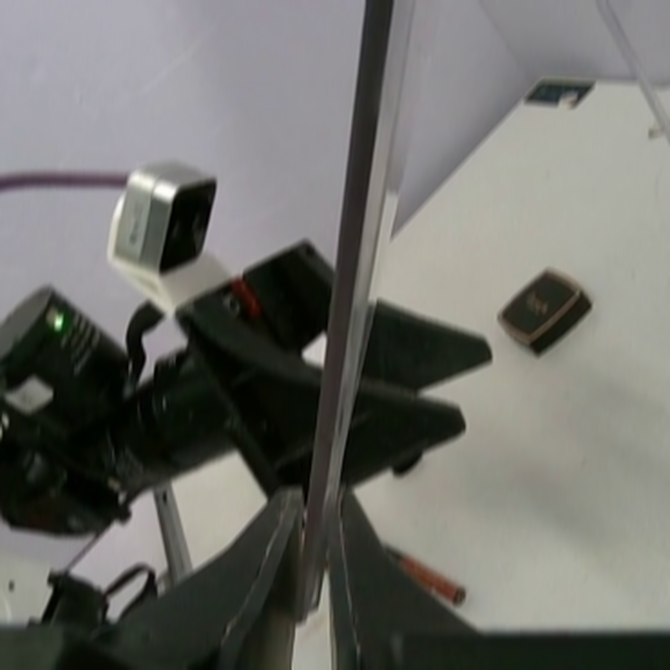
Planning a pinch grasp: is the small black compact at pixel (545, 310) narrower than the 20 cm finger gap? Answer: Yes.
